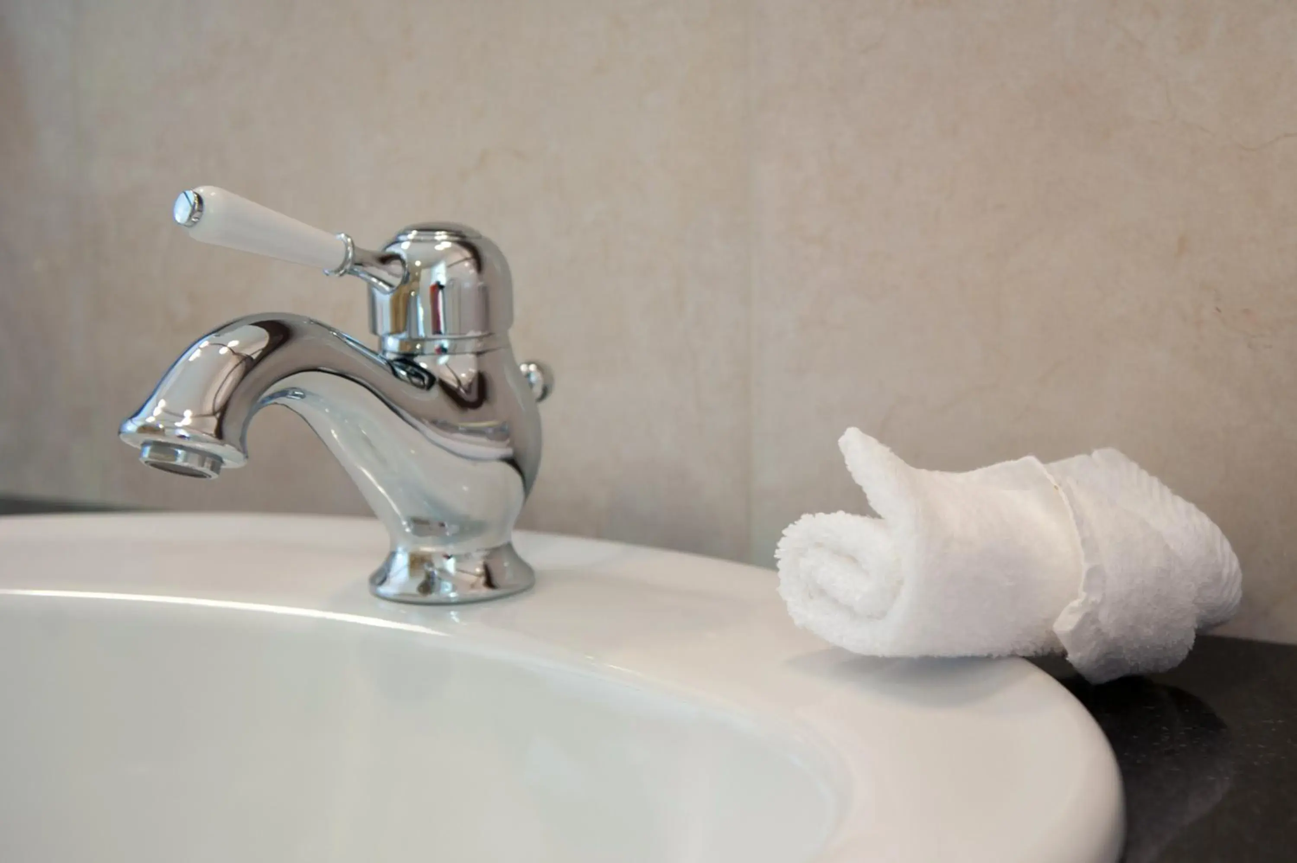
**Camera-to-white lever handle range?**
In this image, the depth of the white lever handle is roughly 55.3 cm.

**What's the biggest dimension of the rolled white towel?**
The estimated length of the rolled white towel is 13.7 cm.

**Length of the faucet base (longest side)?**
The actual length of the faucet base is close to 5.7 cm.

